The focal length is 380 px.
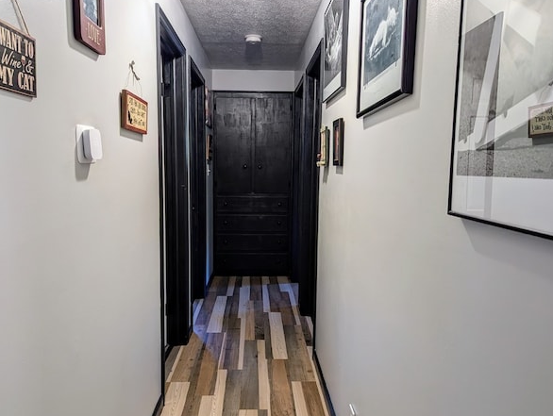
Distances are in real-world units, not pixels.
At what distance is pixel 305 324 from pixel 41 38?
9.31 feet

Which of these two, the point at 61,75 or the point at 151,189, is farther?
the point at 151,189

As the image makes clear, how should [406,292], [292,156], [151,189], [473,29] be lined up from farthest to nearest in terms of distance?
[292,156] > [151,189] > [406,292] > [473,29]

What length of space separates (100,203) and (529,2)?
1.20 m

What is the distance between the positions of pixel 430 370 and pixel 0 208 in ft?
3.28

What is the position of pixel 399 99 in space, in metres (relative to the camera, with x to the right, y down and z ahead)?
(0.35, -0.31, 1.09)

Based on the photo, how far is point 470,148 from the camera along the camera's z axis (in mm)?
713

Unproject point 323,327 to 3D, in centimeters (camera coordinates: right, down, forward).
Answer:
(28, 73, 229)

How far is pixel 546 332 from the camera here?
54 cm

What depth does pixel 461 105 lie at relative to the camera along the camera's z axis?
2.42 ft

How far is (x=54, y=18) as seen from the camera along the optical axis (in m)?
0.94

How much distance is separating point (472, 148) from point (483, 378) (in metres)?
0.42

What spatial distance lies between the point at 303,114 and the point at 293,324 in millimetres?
1824

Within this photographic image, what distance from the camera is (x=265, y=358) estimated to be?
8.54 ft

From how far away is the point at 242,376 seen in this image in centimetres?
236

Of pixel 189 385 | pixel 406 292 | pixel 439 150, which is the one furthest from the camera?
pixel 189 385

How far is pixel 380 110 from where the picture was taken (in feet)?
4.17

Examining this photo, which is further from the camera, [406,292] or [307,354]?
[307,354]

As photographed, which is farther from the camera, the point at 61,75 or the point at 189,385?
the point at 189,385

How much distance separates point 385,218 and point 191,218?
91.6 inches

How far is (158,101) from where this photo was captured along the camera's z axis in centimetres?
188

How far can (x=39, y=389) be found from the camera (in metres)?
0.89

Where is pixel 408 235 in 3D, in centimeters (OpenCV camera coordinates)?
(36, 7, 103)
